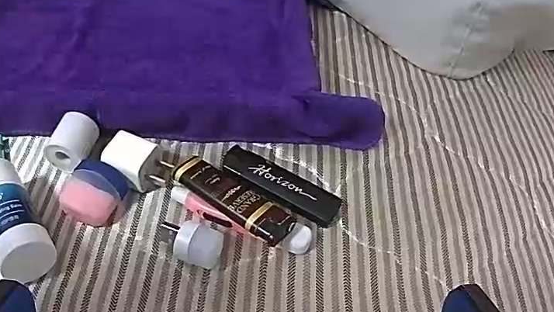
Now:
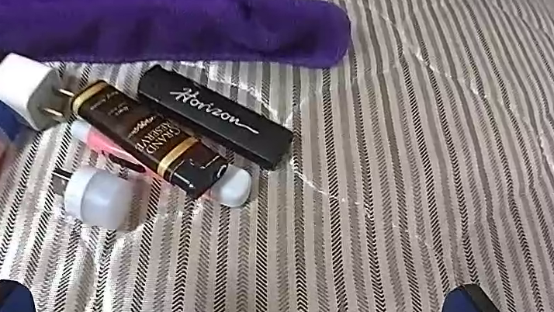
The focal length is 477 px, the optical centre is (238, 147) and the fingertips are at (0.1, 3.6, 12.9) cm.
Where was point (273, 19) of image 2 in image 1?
[326, 114]
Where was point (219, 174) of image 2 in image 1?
[290, 229]
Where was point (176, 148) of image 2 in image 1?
[258, 210]
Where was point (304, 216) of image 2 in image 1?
[350, 261]
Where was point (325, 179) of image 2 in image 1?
[365, 234]
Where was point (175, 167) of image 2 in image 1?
[259, 223]
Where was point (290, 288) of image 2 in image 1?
out of view
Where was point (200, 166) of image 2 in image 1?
[277, 223]
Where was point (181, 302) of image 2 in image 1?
out of view
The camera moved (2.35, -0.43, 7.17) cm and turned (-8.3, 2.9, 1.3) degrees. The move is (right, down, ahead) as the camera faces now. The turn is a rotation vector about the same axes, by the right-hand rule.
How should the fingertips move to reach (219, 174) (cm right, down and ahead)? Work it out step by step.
Same point in image 1: (290, 229)
Lens distortion: small
Without the rotation = (290, 229) rotated by (8.3, -2.9, -1.3) degrees = (266, 158)
Parallax in x = 266 − 219 = 47 px
Pixels from centre = 266 − 238 = 28 px
Depth = (focal length × move right − pixels from centre × move ahead) / parallax = (477 × 2.35 − 28 × 7.17) / 47 = (1120.95 − 200.76) / 47 = 920.19 / 47 = 19.6 cm
Right of the camera = (x − centre x) × depth / focal length = (219 − 238) × 19.6 / 477 = -0.8 cm
Down from the camera = (y − centre y) × depth / focal length = (174 − 147) × 19.6 / 477 = 1.1 cm
Offset = (right, down, depth) − fingertips = (-0.8, 1.1, 19.6) − (0.1, 3.6, 12.9) = (-0.9, -2.5, 6.7) cm
Between the fingers? no
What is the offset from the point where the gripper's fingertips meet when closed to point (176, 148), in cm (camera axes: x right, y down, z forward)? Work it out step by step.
Same point in image 1: (258, 210)
Lens distortion: small
Without the rotation = (258, 210) rotated by (8.3, -2.9, -1.3) degrees = (234, 140)
Parallax in x = 234 − 176 = 58 px
Pixels from centre = 234 − 238 = -4 px
Depth = (focal length × move right − pixels from centre × move ahead) / parallax = (477 × 2.35 − (-4) × 7.17) / 58 = (1120.95 − (-28.68)) / 58 = 1149.63 / 58 = 19.8 cm
Right of the camera = (x − centre x) × depth / focal length = (176 − 238) × 19.8 / 477 = -2.6 cm
Down from the camera = (y − centre y) × depth / focal length = (148 − 147) × 19.8 / 477 = 0.0 cm
Offset = (right, down, depth) − fingertips = (-2.6, 0.0, 19.8) − (0.1, 3.6, 12.9) = (-2.7, -3.6, 6.9) cm
Between the fingers? no
